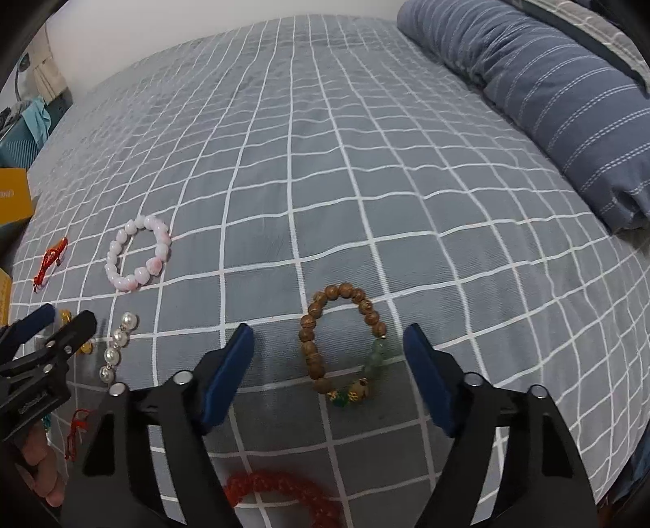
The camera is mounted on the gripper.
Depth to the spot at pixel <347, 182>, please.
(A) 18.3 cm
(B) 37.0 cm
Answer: (A) 18.3 cm
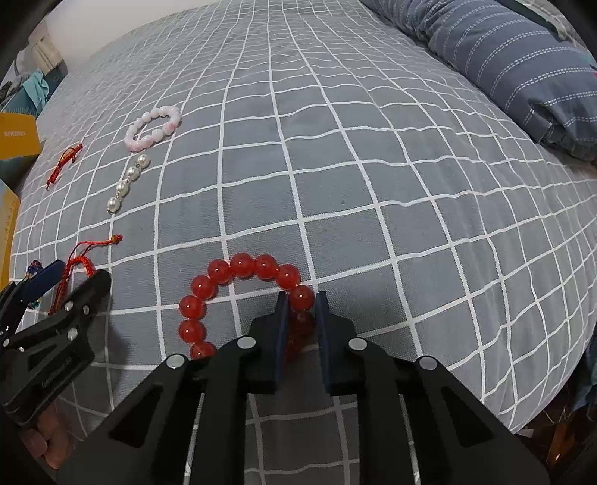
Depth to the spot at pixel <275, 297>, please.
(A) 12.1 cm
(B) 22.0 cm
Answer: (A) 12.1 cm
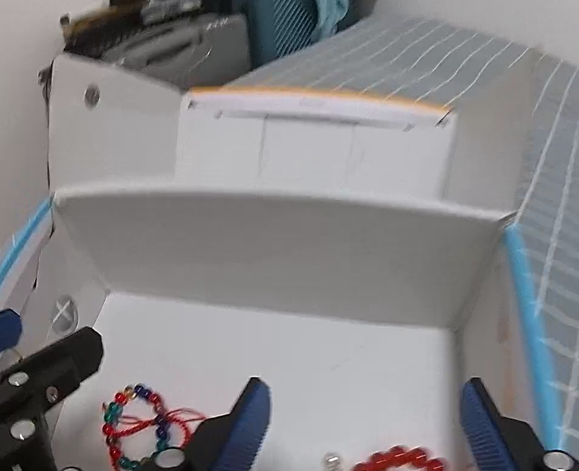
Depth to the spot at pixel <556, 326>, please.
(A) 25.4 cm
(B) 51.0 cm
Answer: (A) 25.4 cm
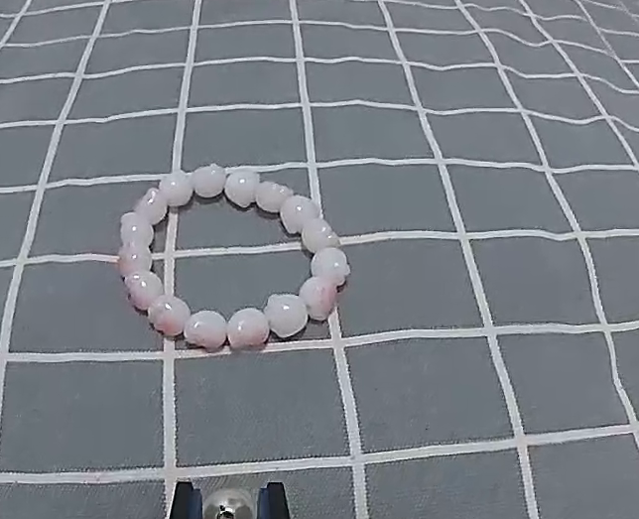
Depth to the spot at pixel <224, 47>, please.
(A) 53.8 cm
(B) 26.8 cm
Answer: (B) 26.8 cm
